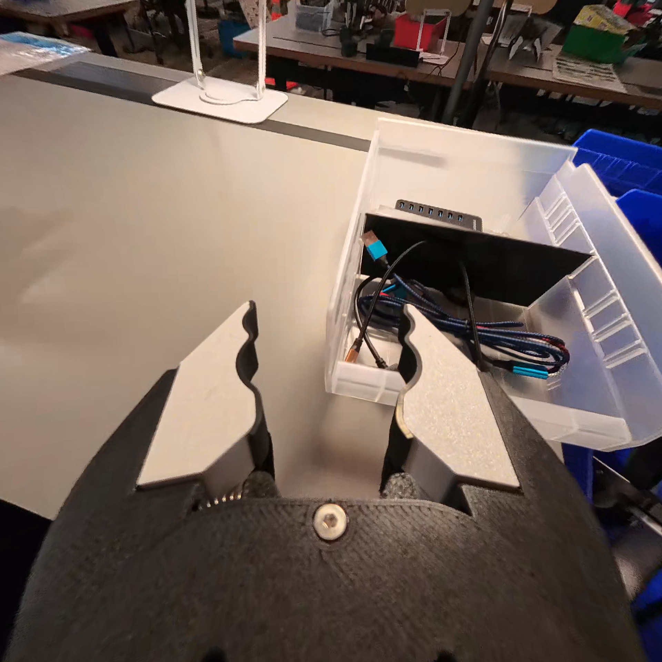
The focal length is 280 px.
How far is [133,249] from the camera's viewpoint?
12.20 inches

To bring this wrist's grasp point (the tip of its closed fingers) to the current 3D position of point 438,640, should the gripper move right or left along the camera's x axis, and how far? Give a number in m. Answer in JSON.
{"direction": "right", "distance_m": 0.016}

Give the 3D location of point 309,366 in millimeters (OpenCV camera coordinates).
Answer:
(-19, 31, 246)

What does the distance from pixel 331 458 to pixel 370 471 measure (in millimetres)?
30

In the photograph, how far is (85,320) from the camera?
0.255m

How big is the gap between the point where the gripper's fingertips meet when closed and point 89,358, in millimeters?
222

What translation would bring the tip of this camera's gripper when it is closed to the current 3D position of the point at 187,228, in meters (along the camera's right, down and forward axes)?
(-0.173, -0.112, 0.184)

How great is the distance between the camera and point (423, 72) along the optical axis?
4.240 feet

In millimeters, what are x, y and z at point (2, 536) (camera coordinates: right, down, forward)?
(-248, 155, 210)

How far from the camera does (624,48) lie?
1.382 metres

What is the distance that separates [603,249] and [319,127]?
49.2 cm

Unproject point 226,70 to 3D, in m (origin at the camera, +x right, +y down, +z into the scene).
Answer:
(-1.213, -3.010, 3.209)

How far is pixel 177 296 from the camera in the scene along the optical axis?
279 mm

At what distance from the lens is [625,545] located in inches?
9.50

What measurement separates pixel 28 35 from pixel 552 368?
50.46 inches

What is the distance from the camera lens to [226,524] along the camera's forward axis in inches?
1.96

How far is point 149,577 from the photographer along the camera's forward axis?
1.71 inches

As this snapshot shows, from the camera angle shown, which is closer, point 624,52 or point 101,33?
point 624,52

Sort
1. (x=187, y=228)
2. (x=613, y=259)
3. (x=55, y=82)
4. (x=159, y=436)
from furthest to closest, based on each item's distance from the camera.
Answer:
(x=55, y=82) > (x=187, y=228) > (x=613, y=259) > (x=159, y=436)

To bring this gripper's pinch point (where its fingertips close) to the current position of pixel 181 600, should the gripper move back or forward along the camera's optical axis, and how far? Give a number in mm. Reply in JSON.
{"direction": "back", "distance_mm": 112}

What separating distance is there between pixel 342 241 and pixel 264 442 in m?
0.301

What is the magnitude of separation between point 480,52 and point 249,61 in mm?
3295

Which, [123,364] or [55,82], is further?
[55,82]

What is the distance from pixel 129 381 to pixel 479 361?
291mm

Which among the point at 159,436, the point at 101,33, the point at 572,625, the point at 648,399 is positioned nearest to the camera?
the point at 572,625

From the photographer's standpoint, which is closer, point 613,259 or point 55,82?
point 613,259

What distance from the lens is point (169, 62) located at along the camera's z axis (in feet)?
10.520
